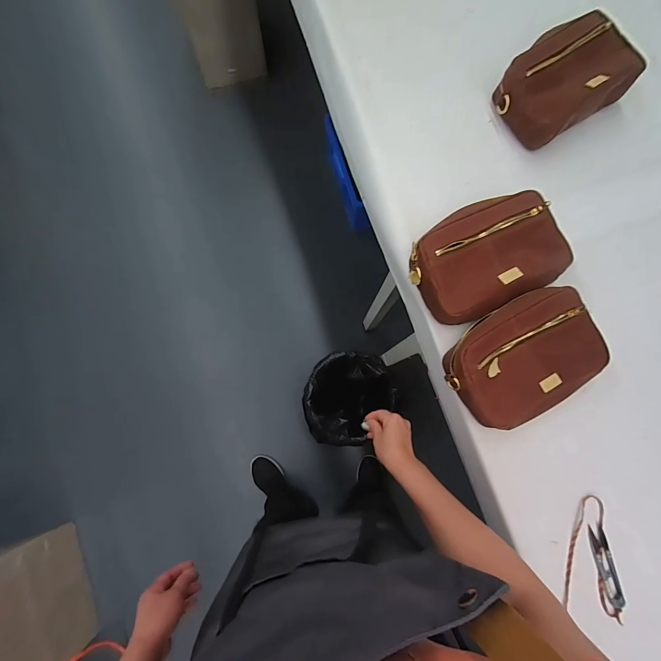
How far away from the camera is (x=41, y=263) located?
158.4 centimetres

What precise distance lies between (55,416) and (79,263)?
0.705m

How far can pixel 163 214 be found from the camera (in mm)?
1921

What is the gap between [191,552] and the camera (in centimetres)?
150.8

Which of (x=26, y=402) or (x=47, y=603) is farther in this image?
(x=26, y=402)

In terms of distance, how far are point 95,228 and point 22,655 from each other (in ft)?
5.448

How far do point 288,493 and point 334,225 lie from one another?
57.41 inches

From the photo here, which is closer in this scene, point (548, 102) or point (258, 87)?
point (548, 102)

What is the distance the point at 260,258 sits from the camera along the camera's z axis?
202.5 centimetres

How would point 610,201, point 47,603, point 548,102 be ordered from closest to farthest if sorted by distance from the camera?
point 548,102, point 610,201, point 47,603

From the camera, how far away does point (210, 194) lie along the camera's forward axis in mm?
1913

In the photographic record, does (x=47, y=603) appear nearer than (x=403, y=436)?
No

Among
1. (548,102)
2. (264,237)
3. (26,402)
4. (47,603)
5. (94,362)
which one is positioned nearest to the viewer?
(548,102)

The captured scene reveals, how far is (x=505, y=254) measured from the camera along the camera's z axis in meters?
0.449

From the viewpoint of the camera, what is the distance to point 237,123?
5.785 ft

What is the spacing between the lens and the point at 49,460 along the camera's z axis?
52.20 inches

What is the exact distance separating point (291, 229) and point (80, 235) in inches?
40.05

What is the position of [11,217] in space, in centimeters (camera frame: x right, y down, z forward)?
(-138.6, -48.3, 159.0)

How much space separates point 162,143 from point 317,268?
1055mm

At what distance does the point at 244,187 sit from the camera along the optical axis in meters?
1.918

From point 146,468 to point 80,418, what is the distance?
34.7cm

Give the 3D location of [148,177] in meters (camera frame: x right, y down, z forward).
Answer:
(-0.977, -0.817, 1.951)

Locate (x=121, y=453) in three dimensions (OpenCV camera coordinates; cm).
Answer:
(-92.0, 55.4, 150.6)
